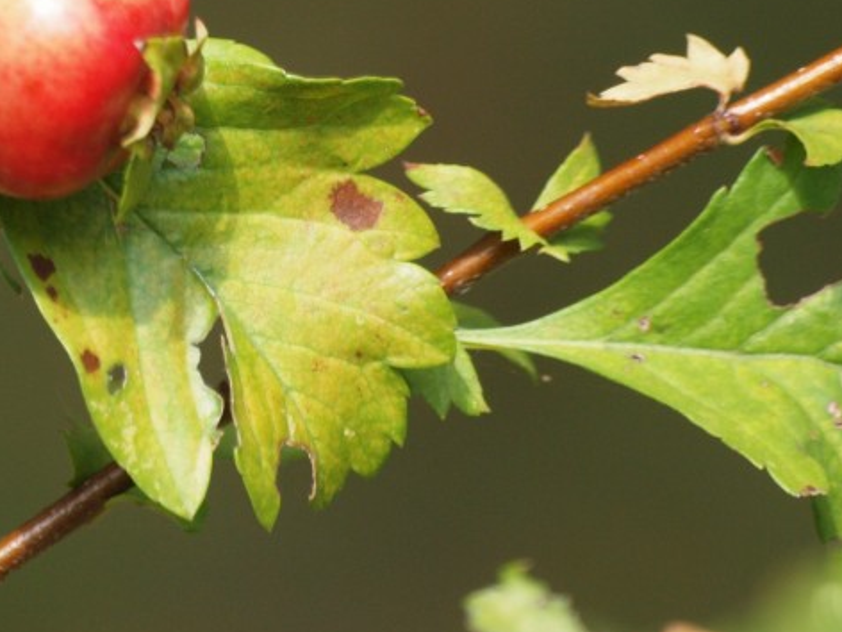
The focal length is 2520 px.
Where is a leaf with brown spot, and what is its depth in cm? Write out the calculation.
Pixel: (248, 281)
Edge pixels: (140, 484), (373, 79)
Size in the image = sqrt((373 - 140)^2 + (484 - 79)^2) = 467 px
Real size: about 2.4 cm
Depth = focal length * real size / size in the image = 2520 * 2.4 / 467 = 13.0 cm
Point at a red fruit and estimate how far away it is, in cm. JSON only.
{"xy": [50, 47], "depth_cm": 11.7}
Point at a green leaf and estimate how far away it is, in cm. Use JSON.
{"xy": [823, 350], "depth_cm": 13.4}
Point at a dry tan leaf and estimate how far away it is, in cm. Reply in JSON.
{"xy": [680, 75], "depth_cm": 13.5}
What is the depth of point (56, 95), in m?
0.118
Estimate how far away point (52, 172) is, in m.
0.120
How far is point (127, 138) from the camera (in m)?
0.121
